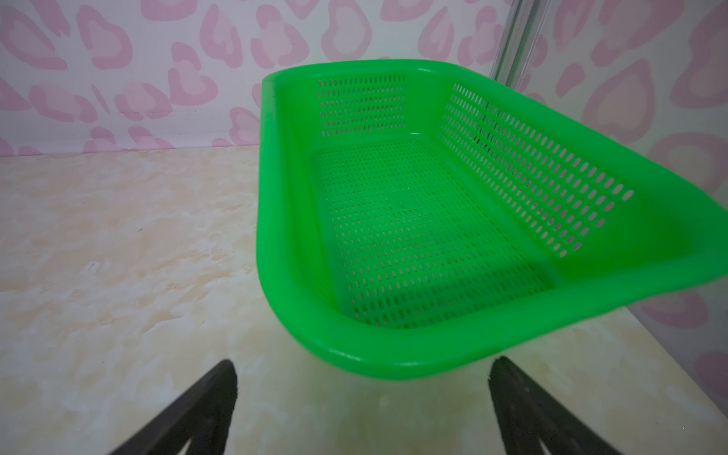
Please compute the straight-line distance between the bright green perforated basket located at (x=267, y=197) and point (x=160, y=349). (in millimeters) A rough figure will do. 139 mm.
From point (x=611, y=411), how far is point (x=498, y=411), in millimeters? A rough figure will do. 144 mm.
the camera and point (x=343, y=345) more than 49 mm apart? Yes.
